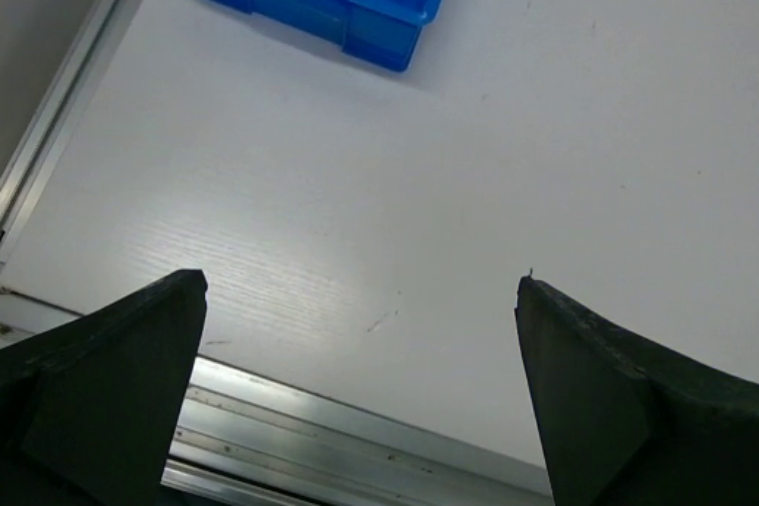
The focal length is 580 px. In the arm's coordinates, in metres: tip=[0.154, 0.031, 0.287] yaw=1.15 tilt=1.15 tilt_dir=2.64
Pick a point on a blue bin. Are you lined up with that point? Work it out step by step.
Blue bin: pixel (372, 0)
Going straight down, the gripper lands at: (305, 344)
Offset right in the image ≈ 0.034 m
Offset up in the image ≈ 0.229 m
Image right, in the arm's axes = (cos(yaw), sin(yaw)) = (cos(1.15), sin(1.15)) = (0.408, 0.913)
Image up, in the arm's axes = (-sin(yaw), cos(yaw)) = (-0.913, 0.408)
Move = offset right · image right + offset up · image up = 0.034 · (0.408, 0.913) + 0.229 · (-0.913, 0.408) = (-0.195, 0.124) m
Target = tip + move = (0.154, 0.031) + (-0.195, 0.124) = (-0.041, 0.155) m
Distance to move = √((-0.195)² + 0.124²) = 0.231 m
Lined up (within 0.02 m)? 0.231 ≥ 0.02, so no
